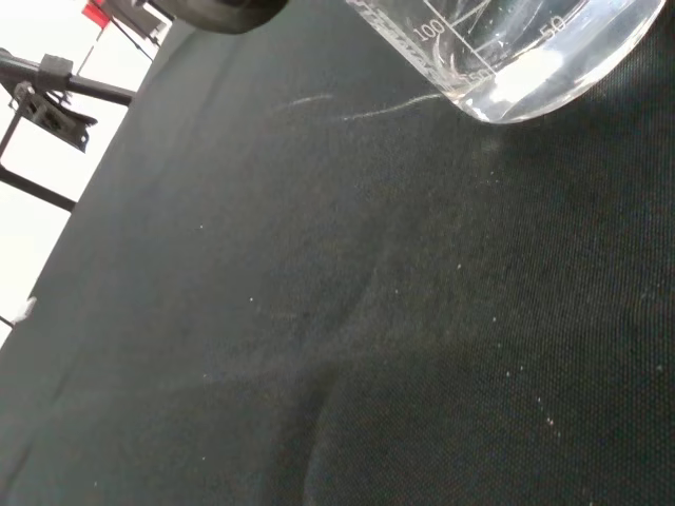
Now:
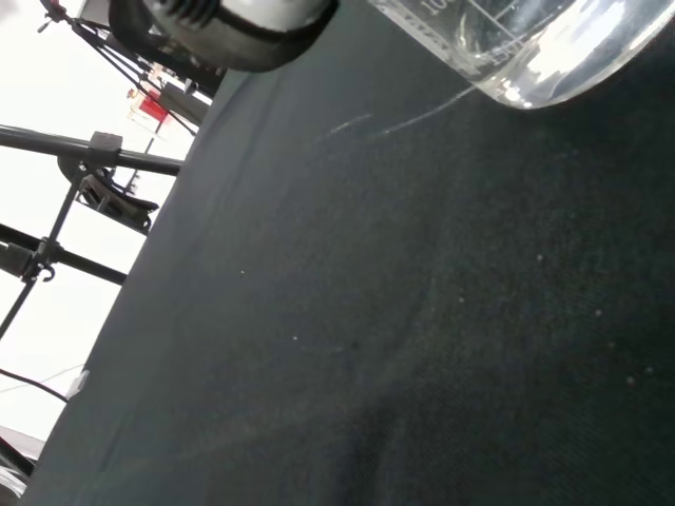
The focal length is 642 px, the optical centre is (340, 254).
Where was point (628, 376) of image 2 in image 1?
[507, 371]
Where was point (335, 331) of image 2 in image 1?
[288, 299]
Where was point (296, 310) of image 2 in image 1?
[253, 274]
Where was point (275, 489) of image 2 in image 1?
[229, 429]
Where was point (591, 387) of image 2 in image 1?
[482, 376]
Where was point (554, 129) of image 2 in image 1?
[483, 156]
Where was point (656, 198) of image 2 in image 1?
[547, 236]
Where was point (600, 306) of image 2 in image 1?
[496, 314]
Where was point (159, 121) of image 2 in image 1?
[101, 28]
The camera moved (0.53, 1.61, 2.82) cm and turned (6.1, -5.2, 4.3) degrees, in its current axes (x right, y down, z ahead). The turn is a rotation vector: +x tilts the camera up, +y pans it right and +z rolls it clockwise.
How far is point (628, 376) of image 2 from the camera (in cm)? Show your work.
Match in image 1: (507, 371)
Lens distortion: small
Without the rotation = (507, 371) rotated by (-6.1, 5.2, -4.3) degrees = (588, 432)
Disparity in y = 432 - 376 = 56 px
Pixels from centre = 432 - 254 = 178 px
Depth = (focal length × move down - pixels from centre × move ahead) / disparity = (642 × 1.61 - 178 × 2.82) / 56 = (1033.62 - 501.96) / 56 = 531.66 / 56 = 9.5 cm
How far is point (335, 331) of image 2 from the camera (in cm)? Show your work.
Match in image 1: (288, 299)
Lens distortion: small
Without the rotation = (288, 299) rotated by (-6.1, 5.2, -4.3) degrees = (352, 370)
Disparity in y = 370 - 331 = 39 px
Pixels from centre = 370 - 254 = 116 px
Depth = (focal length × move down - pixels from centre × move ahead) / disparity = (642 × 1.61 - 116 × 2.82) / 39 = (1033.62 - 327.12) / 39 = 706.5 / 39 = 18.1 cm
